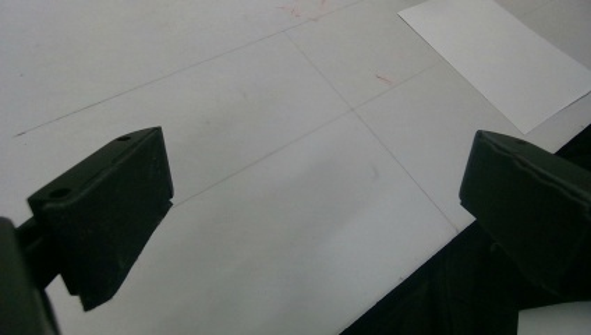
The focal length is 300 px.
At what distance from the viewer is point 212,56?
0.755 ft

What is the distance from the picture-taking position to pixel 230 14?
9.92 inches

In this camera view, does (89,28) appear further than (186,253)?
Yes

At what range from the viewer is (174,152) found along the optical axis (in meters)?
0.192

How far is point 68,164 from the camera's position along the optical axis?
7.09 inches

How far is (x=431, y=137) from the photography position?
0.713 feet

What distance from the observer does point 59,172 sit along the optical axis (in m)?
0.177

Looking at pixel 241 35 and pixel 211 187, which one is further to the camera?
pixel 241 35

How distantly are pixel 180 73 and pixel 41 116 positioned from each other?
0.300ft

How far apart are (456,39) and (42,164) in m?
0.326

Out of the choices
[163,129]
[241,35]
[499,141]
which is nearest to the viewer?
[499,141]

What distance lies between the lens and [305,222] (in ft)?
0.593

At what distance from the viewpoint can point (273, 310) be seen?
0.519 ft

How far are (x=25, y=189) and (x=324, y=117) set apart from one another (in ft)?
0.610

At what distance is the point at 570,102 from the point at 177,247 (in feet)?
1.039

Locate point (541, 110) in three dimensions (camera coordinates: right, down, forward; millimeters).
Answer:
(196, -45, 239)

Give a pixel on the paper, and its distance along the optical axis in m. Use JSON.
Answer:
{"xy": [499, 59], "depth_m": 0.261}

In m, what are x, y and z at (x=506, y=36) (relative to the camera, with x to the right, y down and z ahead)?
(0.193, -0.120, 0.274)
